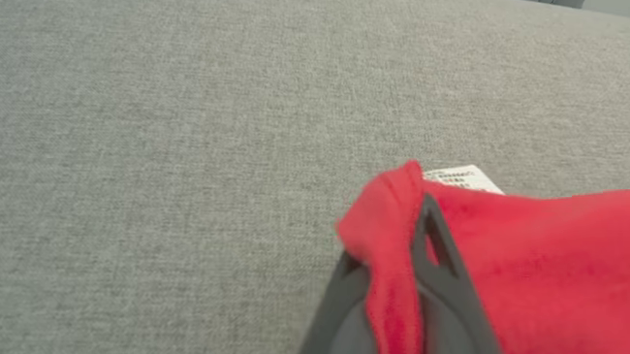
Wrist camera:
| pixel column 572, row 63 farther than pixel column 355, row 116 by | 47 mm |
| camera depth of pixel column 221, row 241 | 149 mm |
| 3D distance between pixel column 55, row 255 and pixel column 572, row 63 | 244 mm |
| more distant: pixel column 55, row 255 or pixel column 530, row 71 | pixel column 530, row 71 |
